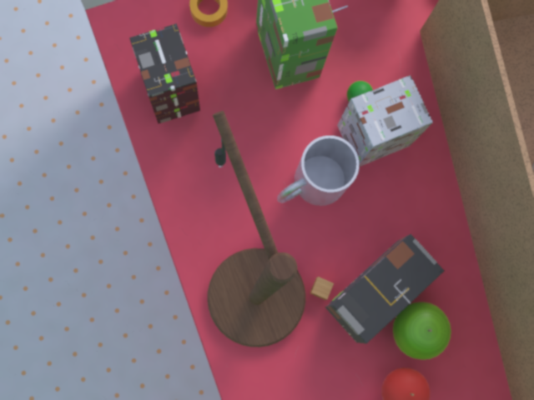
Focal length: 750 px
[INFO] the spot at (283, 197) depth value: 36.6 inches
[INFO] the box at pixel (385, 289) depth estimate: 36.0 inches
[INFO] depth gap the spot at (41, 128) vs the mug at pixel (324, 171): 26.7 inches
[INFO] the cube at pixel (321, 288) range from camera: 37.9 inches
[INFO] greater camera distance (the spot at (20, 104), the spot at (371, 111)): the spot at (20, 104)
[INFO] the spot at (1, 82) depth from viewpoint: 66.9 inches
[INFO] est. distance the mug at pixel (324, 171) to the cube at pixel (321, 288): 6.3 inches
[INFO] the spot at (429, 50) observed depth: 40.5 inches
